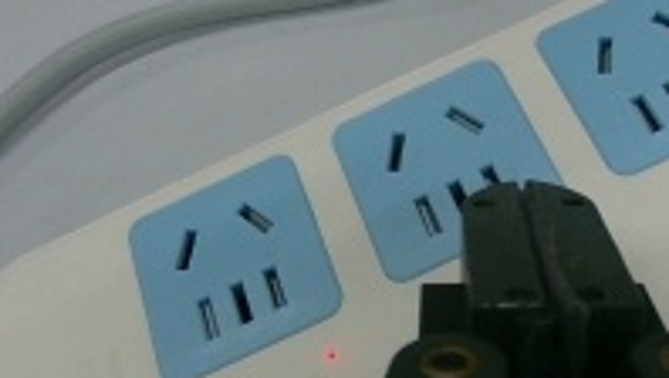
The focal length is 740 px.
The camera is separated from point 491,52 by 0.136 m.
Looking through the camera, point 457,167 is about 0.128 m away.
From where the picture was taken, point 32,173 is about 0.199 m away.
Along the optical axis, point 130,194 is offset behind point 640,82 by 0.063 m.
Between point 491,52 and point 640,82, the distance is 0.028 m.
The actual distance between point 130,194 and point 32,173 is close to 0.030 m.
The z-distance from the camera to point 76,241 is 0.148 m.
